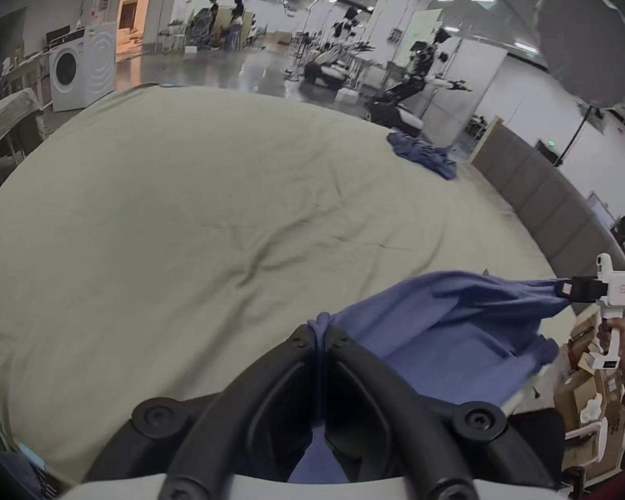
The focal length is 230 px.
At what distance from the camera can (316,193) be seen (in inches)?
16.73

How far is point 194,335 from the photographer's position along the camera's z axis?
21.0 centimetres

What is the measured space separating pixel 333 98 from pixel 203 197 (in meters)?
3.364

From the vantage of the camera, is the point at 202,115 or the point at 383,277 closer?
the point at 383,277

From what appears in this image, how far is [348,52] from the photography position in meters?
2.783

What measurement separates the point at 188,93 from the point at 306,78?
11.264 feet

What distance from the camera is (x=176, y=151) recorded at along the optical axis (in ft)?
1.268

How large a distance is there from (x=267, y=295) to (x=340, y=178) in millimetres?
331

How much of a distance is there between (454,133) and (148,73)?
4466 millimetres

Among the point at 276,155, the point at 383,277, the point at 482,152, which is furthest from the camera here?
the point at 482,152

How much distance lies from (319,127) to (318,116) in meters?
0.122

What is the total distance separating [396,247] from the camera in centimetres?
39.4

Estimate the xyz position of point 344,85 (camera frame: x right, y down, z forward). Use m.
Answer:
(0.549, -2.912, 3.282)

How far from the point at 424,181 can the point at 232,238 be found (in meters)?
0.616

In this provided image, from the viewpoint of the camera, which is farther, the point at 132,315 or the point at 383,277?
the point at 383,277

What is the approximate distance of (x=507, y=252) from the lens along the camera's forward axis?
55.4cm

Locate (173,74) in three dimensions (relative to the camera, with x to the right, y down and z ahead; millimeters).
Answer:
(-2010, -2395, 2131)

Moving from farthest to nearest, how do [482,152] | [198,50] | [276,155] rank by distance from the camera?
[198,50] → [482,152] → [276,155]

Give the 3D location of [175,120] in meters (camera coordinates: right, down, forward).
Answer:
(-0.374, -0.338, 0.469)

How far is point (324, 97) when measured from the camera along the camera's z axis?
2.754 meters

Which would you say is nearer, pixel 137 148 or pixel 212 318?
pixel 212 318

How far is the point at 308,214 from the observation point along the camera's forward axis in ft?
1.246

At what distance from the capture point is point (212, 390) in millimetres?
182
